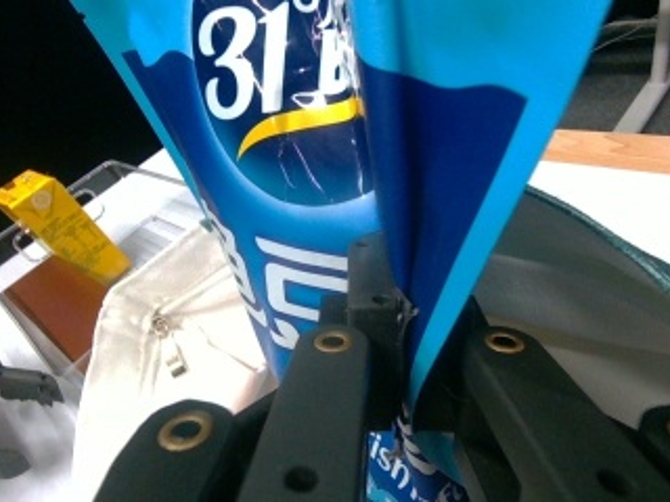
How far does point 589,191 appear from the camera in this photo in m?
0.323

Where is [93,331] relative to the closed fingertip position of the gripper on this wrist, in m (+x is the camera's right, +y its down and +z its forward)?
(-0.165, 0.045, 0.179)

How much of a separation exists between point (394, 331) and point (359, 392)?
0.80 inches

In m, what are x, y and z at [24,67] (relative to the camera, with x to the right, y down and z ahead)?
(-0.711, -0.420, 1.052)

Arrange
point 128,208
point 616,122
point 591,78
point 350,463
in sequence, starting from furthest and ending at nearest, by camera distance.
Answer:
point 591,78 > point 616,122 > point 128,208 > point 350,463

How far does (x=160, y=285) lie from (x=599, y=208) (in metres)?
0.285

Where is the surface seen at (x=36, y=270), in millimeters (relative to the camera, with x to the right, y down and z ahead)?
(-253, 17, 391)

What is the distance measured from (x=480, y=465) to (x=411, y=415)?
1.6 cm

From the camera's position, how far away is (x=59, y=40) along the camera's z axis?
1.100 meters

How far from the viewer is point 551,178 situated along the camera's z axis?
34.8 centimetres

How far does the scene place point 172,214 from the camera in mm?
504

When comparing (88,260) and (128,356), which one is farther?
(88,260)

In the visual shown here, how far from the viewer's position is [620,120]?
138.5cm

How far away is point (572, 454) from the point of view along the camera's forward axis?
0.163ft

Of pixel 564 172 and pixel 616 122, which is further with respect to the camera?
pixel 616 122

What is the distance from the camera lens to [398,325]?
0.080 metres

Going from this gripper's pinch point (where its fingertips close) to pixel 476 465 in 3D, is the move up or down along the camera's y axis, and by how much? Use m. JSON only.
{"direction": "down", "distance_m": 0.028}

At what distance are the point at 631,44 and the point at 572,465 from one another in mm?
2141

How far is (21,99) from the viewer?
3.490 ft

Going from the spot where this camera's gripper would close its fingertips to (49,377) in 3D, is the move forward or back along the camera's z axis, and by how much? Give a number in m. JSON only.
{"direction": "forward", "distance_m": 0.197}

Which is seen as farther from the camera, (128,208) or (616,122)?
(616,122)

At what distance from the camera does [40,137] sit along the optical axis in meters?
1.114

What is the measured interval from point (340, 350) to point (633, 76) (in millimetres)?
1898

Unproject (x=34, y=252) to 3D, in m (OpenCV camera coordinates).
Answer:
(-0.295, 0.001, 0.453)

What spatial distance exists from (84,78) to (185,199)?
2.876ft

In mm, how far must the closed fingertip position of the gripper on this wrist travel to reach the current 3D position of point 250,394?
137

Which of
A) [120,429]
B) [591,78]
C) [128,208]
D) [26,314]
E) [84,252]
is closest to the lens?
[120,429]
